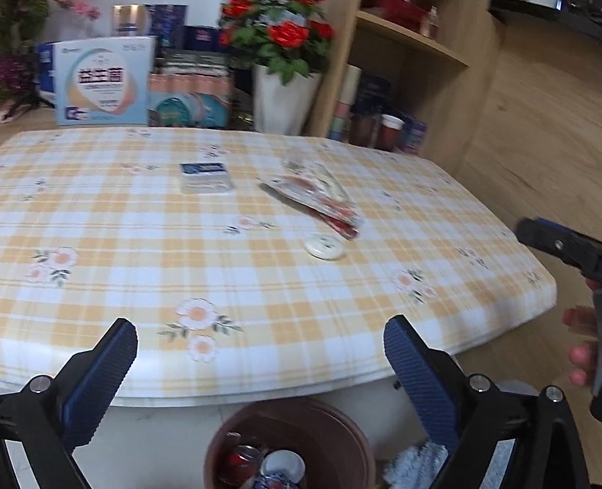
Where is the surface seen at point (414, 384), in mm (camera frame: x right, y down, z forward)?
(38, 46, 90)

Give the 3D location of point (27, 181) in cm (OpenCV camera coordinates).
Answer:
(-43.8, -9.9, 34.9)

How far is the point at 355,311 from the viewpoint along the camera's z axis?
1.106 feet

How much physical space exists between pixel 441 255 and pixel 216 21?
92.7 centimetres

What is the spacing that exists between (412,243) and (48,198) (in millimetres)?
566

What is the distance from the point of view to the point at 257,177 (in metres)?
0.52

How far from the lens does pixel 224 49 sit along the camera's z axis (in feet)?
2.48

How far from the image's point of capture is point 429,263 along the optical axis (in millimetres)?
451

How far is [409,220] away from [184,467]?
2.242 feet

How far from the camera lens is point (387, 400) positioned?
0.79 metres

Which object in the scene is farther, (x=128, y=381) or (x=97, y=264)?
(x=97, y=264)

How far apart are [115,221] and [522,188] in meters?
0.98

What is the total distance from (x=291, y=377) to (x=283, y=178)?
13.92 inches

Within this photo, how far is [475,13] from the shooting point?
0.63 m

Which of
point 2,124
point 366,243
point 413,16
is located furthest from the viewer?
point 413,16

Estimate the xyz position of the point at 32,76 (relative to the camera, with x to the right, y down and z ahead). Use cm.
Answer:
(-82.7, -53.1, 58.9)

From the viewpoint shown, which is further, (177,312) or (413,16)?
(413,16)

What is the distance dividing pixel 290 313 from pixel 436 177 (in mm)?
673

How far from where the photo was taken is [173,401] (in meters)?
0.23

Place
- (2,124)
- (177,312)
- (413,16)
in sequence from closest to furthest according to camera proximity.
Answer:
1. (177,312)
2. (2,124)
3. (413,16)

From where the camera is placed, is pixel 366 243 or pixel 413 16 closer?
pixel 366 243

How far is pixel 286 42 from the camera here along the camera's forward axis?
53.9 centimetres

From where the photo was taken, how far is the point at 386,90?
101.0 centimetres
